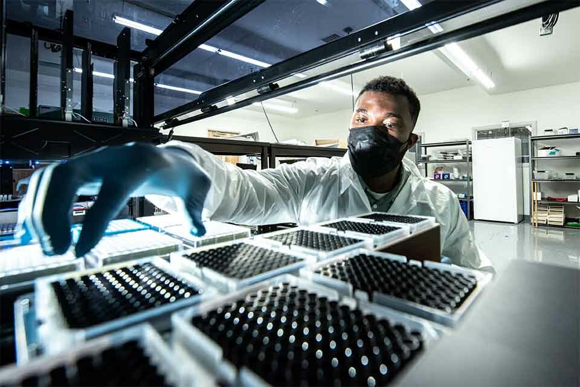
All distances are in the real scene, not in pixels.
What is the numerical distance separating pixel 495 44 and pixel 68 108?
5.25 meters

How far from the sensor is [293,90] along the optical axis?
124 cm

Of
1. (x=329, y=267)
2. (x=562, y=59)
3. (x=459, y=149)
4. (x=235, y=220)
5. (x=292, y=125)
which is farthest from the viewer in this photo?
(x=292, y=125)

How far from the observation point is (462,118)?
7012mm

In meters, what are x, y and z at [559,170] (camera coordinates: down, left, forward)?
(-0.48, -5.61, 6.04)

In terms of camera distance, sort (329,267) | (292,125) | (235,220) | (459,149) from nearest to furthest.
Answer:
(329,267) < (235,220) < (459,149) < (292,125)

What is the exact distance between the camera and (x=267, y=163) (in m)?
1.94

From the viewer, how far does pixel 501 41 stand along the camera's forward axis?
4121 millimetres

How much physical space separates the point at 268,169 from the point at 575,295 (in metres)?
1.20

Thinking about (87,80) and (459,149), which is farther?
(459,149)

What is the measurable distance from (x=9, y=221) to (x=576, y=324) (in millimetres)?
1842

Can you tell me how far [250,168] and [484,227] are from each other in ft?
17.5

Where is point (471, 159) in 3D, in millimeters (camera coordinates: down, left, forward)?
(-773, -4073, 6504)

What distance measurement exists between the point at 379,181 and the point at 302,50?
847mm

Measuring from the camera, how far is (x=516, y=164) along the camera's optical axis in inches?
229

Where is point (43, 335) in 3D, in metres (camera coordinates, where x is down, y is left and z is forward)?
(0.17, 0.29, 0.34)

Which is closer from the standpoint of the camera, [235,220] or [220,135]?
[235,220]

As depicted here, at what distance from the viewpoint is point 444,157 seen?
22.6 ft

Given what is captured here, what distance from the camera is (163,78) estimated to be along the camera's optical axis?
1678mm

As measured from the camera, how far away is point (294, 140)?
2.72 metres

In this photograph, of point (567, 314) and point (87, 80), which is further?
point (87, 80)

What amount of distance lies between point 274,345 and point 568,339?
30cm

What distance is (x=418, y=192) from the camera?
4.97ft
